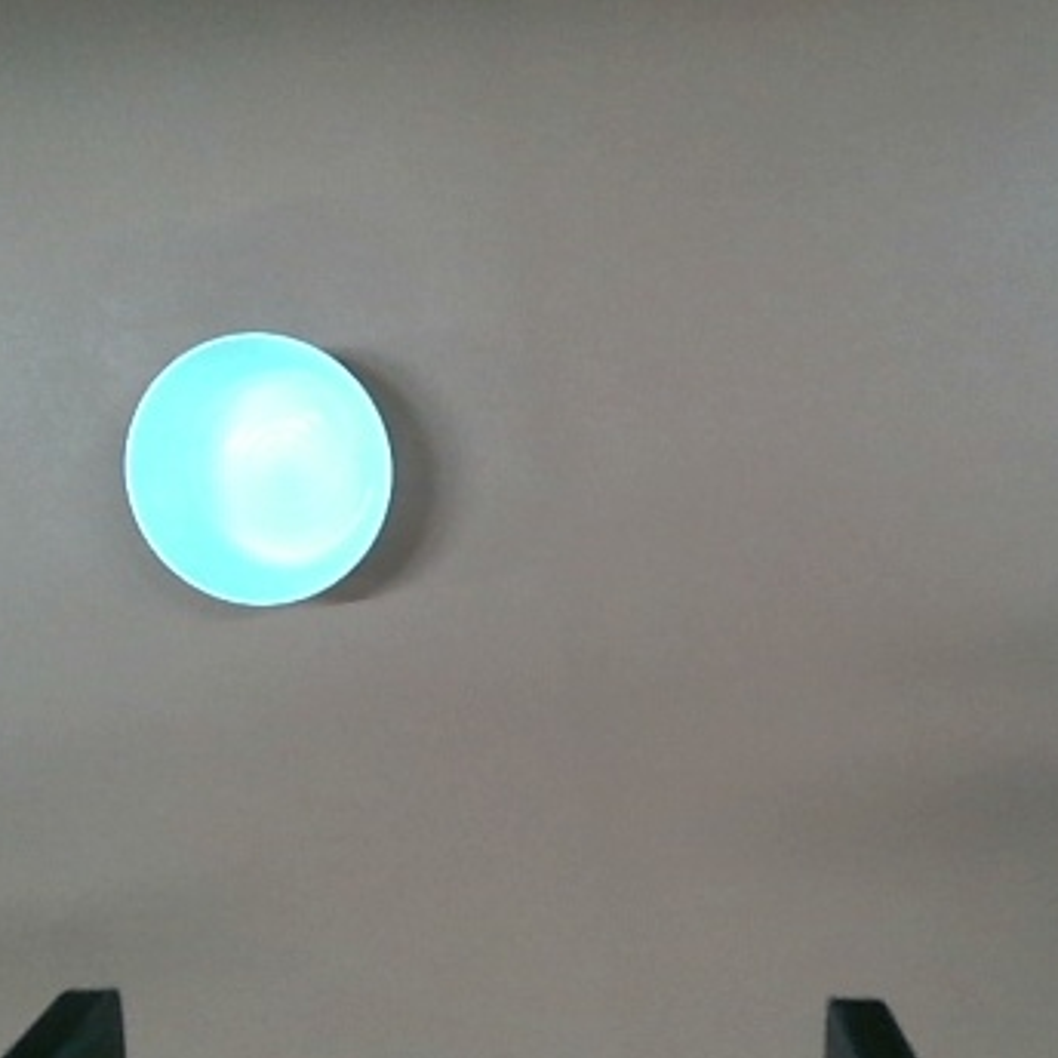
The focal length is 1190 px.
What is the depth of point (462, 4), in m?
0.543
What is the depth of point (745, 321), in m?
0.551
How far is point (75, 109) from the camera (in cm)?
55.8
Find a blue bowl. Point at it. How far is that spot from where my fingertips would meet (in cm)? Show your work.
Where the fingertips would meet: at (486, 1025), depth ≈ 16.4 cm
Blue bowl: at (262, 469), depth ≈ 56.5 cm
Ahead = object depth - fingertip depth = 56.5 - 16.4 = 40.1 cm
Right of the fingertips ≈ -13.2 cm
Down from the fingertips ≈ -11.8 cm
Straight-line distance = √(ahead² + right² + down²) = √(40.1² + (-13.2)² + (-11.8)²) = 43.8 cm
